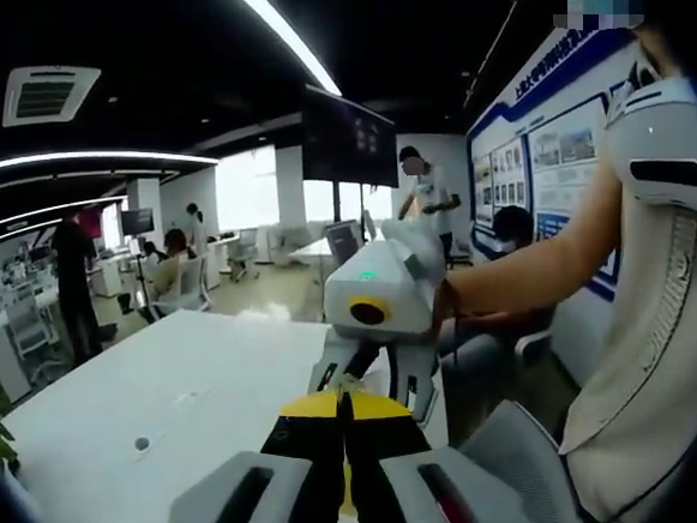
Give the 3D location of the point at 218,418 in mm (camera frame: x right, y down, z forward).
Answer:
(-290, 349, 434)

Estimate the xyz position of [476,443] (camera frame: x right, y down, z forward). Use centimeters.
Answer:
(21.0, 28.8, 29.0)

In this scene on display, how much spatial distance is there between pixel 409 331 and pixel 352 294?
1.86 inches

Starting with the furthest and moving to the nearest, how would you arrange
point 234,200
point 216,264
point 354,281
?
point 234,200
point 216,264
point 354,281

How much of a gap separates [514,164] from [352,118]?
7.356ft

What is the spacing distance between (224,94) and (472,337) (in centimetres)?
373.5

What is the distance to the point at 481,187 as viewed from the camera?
3.423m

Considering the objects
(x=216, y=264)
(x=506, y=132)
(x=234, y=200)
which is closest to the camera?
(x=506, y=132)

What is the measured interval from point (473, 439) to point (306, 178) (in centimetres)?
79.9

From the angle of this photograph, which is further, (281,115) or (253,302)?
(281,115)

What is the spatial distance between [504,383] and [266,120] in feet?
15.111

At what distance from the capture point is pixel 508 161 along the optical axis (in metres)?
2.305

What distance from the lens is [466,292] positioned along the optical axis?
0.850 feet

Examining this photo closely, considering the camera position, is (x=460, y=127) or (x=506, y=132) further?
(x=460, y=127)

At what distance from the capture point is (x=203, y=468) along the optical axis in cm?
28.9

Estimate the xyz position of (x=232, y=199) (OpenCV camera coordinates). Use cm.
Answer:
(-258.3, -140.0, 512.8)

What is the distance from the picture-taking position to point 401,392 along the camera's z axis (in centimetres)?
17.4

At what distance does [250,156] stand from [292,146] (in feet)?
3.291

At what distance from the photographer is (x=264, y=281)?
420.8cm

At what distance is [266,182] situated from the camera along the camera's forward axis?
4.943m

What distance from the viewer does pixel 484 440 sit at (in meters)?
0.278

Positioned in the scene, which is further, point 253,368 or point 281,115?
point 281,115

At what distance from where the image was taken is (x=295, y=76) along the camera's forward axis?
8.127ft
